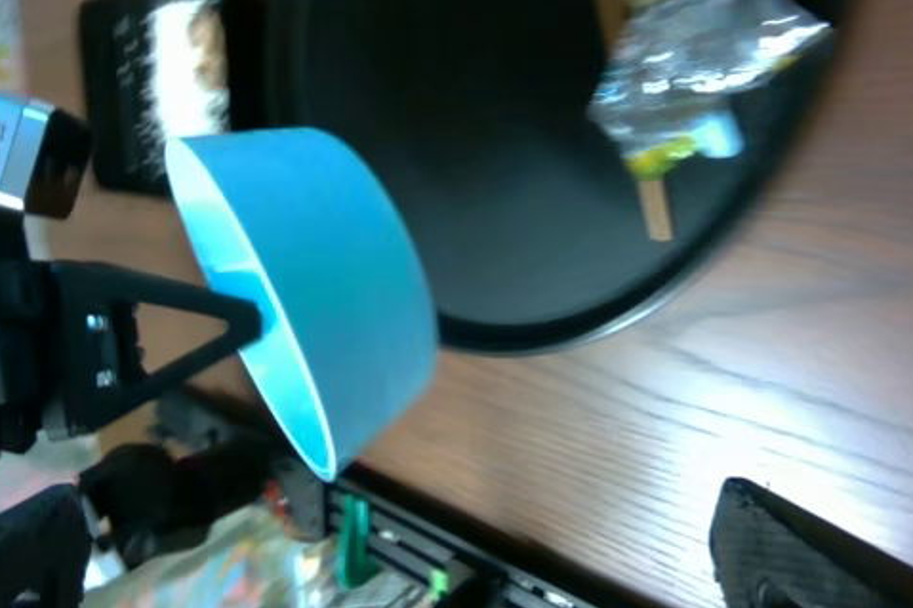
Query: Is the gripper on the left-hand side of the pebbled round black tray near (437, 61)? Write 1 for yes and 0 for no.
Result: 1
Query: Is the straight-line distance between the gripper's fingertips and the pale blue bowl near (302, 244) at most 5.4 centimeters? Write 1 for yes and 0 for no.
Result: 0
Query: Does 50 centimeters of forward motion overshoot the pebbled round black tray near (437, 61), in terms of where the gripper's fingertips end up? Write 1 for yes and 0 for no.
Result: 1
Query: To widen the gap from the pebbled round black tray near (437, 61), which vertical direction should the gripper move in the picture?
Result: down
